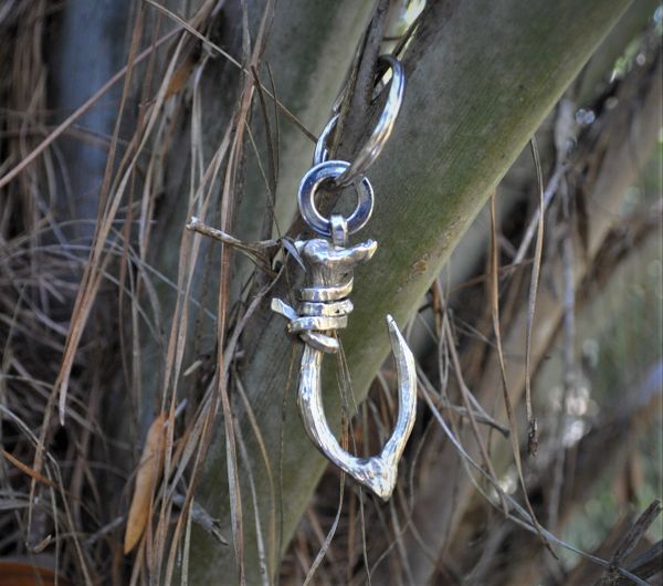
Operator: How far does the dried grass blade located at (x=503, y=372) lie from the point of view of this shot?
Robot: Maybe 8.0 inches.
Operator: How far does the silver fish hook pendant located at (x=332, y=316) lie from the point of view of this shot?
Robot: Maybe 6.9 inches.
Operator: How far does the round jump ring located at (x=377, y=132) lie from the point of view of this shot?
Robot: Maybe 6.6 inches.
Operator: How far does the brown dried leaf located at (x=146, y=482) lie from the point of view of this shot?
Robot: Maybe 8.7 inches.
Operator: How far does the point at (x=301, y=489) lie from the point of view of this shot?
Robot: Maybe 8.4 inches.
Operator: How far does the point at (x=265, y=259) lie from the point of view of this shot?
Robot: Maybe 7.6 inches.
